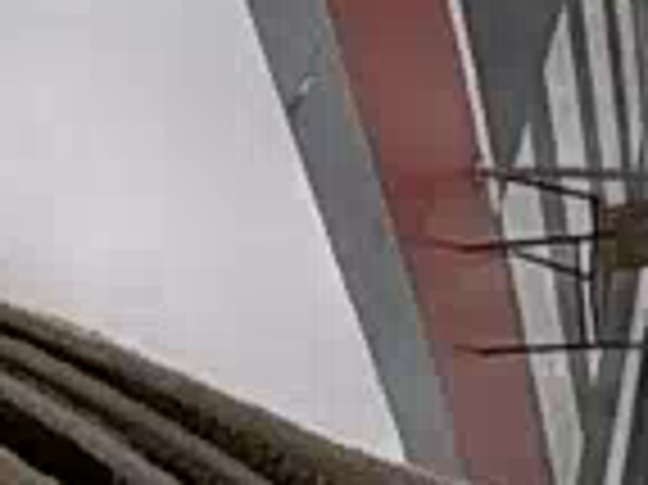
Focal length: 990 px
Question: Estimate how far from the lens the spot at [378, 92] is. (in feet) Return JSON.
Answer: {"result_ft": 8.9}

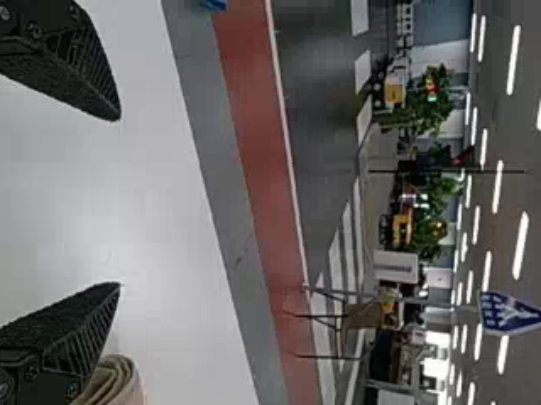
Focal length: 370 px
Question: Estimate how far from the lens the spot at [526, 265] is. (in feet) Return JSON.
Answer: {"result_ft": 19.2}

